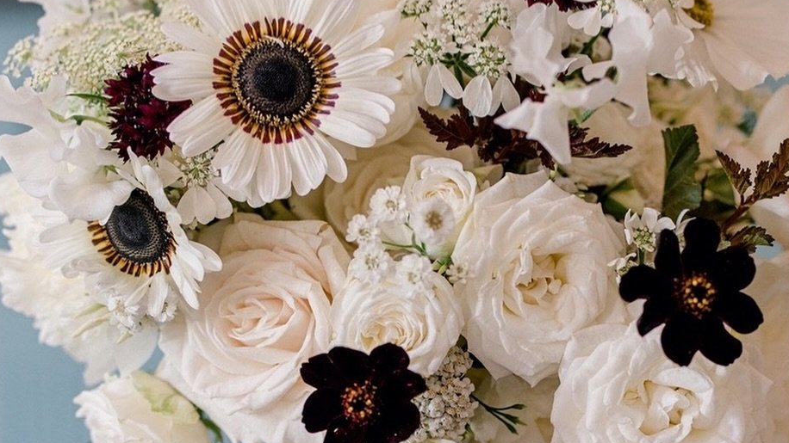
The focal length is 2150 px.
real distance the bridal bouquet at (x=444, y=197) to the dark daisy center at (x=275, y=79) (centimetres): 7.1
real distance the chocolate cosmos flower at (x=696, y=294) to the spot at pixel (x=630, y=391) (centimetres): 4.0
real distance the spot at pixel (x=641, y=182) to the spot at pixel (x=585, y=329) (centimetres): 9.4
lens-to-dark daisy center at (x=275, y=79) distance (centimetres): 74.2
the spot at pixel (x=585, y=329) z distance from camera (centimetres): 74.2
